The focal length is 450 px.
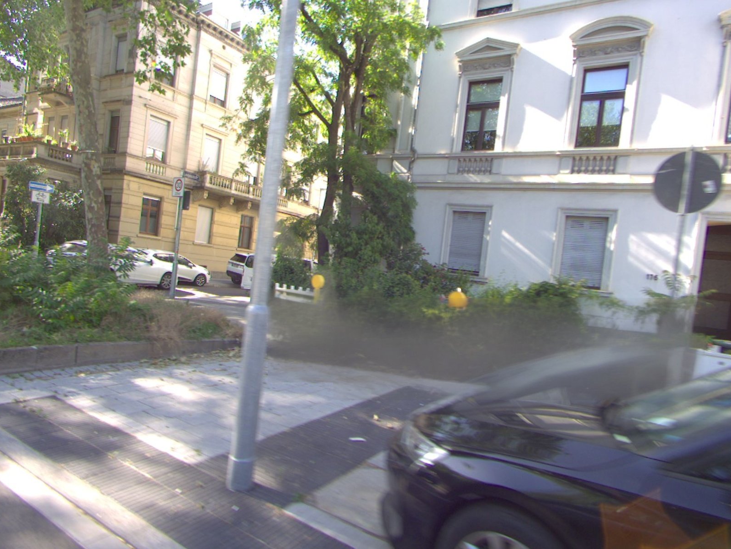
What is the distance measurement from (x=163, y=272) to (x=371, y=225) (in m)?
9.89

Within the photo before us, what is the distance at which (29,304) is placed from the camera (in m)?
6.17

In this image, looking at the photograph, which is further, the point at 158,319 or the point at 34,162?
the point at 34,162

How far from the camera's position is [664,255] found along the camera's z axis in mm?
10636

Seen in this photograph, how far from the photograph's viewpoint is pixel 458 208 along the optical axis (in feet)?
44.1

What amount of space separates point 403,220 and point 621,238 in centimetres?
565

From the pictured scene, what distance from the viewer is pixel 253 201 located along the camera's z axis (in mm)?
27553

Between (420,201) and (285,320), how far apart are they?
25.6 feet

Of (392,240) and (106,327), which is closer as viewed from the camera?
(106,327)

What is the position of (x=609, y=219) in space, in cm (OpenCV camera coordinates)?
(623, -134, 1139)

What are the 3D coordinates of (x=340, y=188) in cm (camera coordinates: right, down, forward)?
(-72, -237, 1304)

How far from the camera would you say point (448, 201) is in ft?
44.7

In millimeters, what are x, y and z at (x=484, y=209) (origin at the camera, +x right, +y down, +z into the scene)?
(3445, -1802, 13015)

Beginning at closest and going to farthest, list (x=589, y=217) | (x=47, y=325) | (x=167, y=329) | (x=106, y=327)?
(x=47, y=325)
(x=106, y=327)
(x=167, y=329)
(x=589, y=217)

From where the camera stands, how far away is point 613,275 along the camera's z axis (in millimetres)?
11143

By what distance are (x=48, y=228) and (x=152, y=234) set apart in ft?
15.3

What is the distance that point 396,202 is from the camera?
1175 cm

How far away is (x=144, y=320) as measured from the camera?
6.55m

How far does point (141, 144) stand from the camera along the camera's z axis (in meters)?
23.5

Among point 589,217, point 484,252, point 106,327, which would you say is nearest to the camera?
point 106,327

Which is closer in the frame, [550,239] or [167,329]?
[167,329]

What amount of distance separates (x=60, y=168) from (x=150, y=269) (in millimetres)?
11352

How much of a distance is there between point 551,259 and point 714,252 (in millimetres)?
4717
